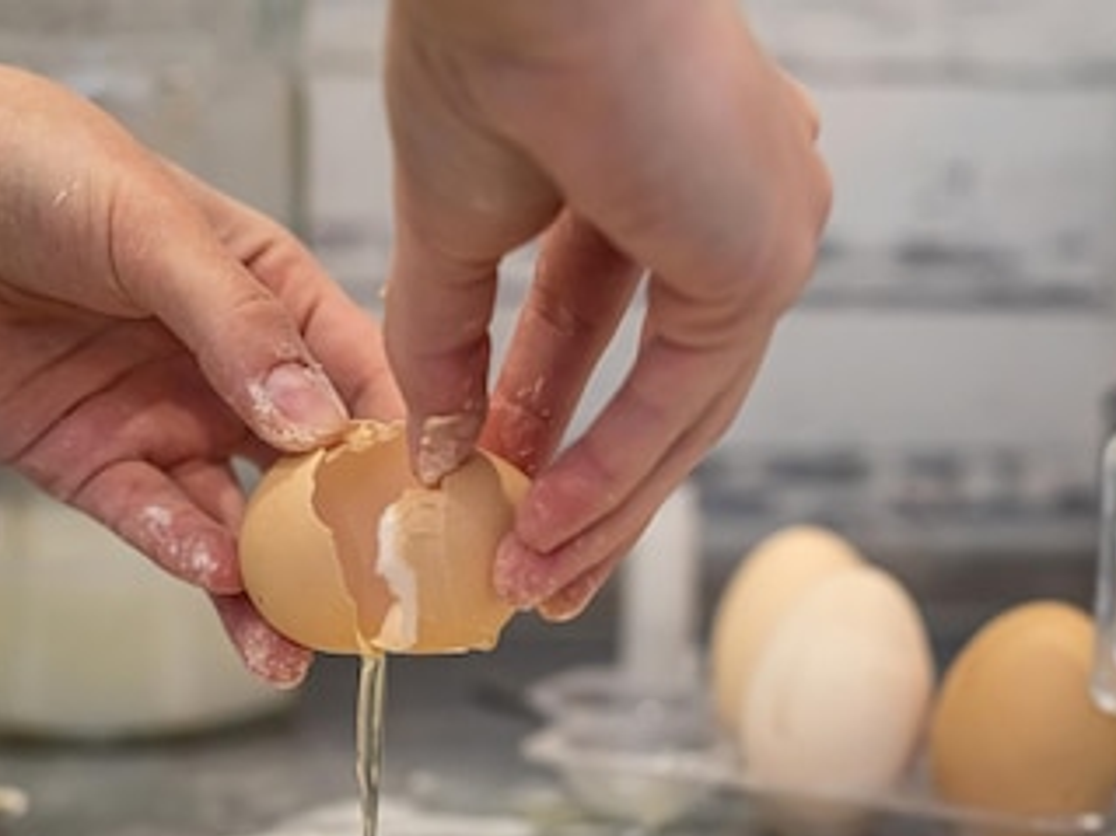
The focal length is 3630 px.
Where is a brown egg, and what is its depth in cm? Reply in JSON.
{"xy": [379, 547], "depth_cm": 76.8}
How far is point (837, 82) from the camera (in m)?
1.196
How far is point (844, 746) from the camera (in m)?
0.936
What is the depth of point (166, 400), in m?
0.890
